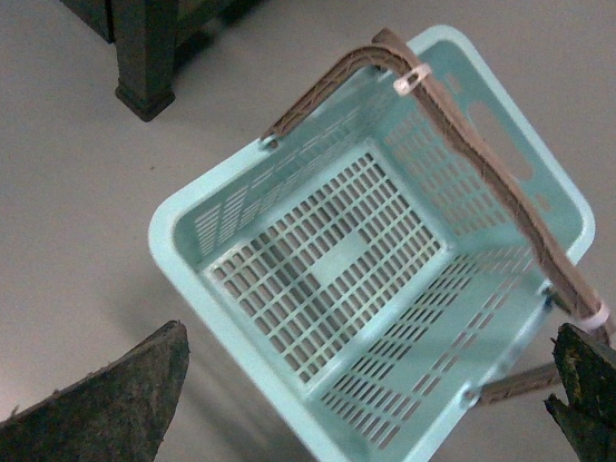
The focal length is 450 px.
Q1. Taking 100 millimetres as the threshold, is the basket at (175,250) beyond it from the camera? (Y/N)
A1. Y

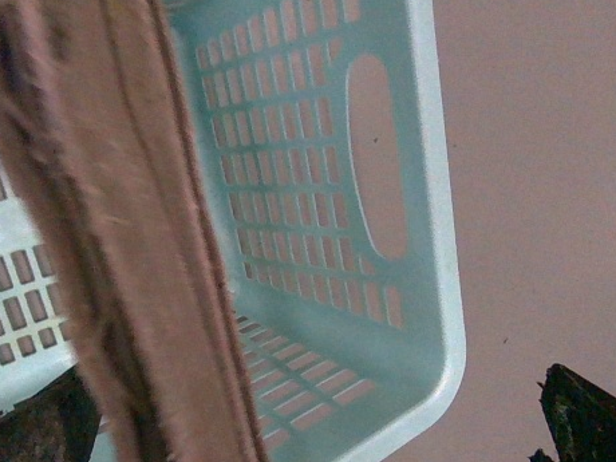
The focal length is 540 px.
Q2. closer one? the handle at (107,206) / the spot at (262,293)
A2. The handle at (107,206)

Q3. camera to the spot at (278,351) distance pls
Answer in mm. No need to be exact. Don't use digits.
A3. Three hundred forty-nine millimetres

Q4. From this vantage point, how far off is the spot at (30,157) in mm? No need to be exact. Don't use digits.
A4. Sixty-three millimetres

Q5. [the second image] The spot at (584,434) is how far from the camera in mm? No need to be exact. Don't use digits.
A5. Eighty-six millimetres

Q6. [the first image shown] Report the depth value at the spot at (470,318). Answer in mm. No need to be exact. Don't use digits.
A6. Four hundred fifty-two millimetres

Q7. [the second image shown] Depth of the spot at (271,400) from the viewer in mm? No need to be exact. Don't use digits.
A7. Three hundred millimetres

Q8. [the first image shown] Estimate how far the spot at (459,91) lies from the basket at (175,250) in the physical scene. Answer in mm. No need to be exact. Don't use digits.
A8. Three hundred forty-five millimetres

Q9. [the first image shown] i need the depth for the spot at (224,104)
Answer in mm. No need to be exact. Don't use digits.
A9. Five hundred forty-eight millimetres

